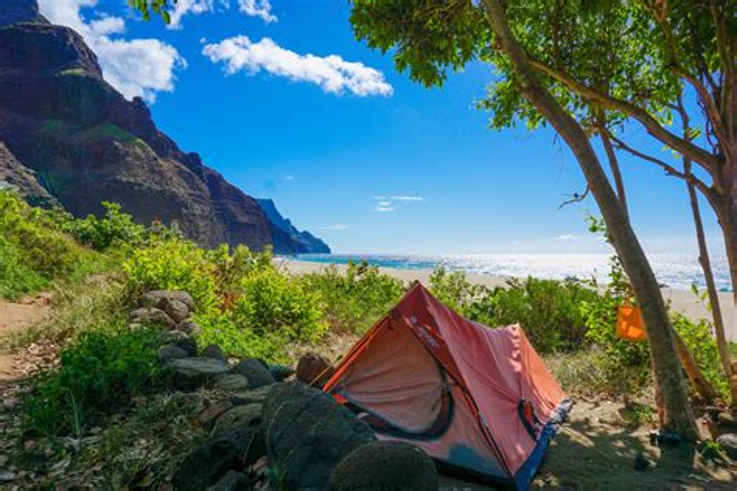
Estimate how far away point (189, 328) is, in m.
6.781
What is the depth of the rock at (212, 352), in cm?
571.1
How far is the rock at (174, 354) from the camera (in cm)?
526.0
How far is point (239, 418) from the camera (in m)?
3.478
